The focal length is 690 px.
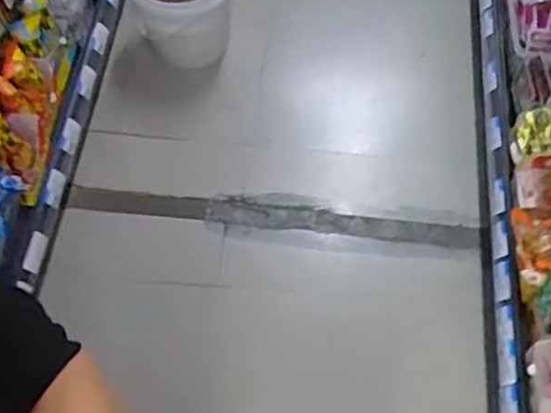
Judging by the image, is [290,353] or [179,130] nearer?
[290,353]

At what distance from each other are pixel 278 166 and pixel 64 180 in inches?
20.13

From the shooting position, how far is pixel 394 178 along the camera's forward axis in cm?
169.9

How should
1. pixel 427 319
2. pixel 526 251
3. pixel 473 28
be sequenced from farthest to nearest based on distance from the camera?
1. pixel 473 28
2. pixel 427 319
3. pixel 526 251

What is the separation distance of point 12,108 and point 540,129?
1.084 metres

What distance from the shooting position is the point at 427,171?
167.6 cm

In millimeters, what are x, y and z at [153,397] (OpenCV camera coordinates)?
(-267, 418, 1530)

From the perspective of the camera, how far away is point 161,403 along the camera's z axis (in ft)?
5.024

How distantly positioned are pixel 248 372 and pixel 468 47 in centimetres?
105.7

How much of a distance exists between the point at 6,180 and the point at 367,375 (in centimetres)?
84.4

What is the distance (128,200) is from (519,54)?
0.972 meters

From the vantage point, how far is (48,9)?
1601 millimetres

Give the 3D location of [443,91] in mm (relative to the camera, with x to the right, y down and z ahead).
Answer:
(445, -306, 1819)

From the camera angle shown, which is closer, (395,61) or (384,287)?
(384,287)

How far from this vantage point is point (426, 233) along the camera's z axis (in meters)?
1.583

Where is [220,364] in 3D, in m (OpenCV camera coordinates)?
(-0.122, 0.349, 1.547)

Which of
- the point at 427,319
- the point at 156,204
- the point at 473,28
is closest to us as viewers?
the point at 427,319

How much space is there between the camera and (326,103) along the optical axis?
6.014 feet

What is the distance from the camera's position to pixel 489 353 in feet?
4.626

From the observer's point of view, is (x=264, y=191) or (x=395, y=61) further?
(x=395, y=61)

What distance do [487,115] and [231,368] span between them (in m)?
0.804

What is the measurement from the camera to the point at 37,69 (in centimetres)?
152.4

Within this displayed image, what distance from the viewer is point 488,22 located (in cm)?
173.2
